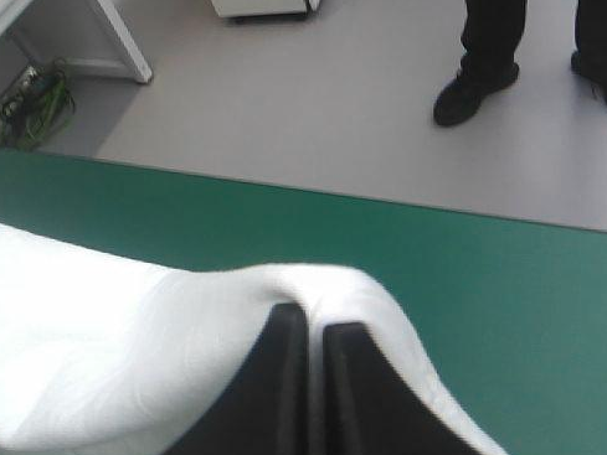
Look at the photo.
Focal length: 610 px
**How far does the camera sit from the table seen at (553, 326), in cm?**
around 52.2cm

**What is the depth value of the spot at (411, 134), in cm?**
around 173.6cm

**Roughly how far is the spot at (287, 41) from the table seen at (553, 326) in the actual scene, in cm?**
around 184.8cm

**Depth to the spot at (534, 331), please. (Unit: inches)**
around 20.6in

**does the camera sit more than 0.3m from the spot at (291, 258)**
yes

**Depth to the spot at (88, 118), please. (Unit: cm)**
around 223.1cm

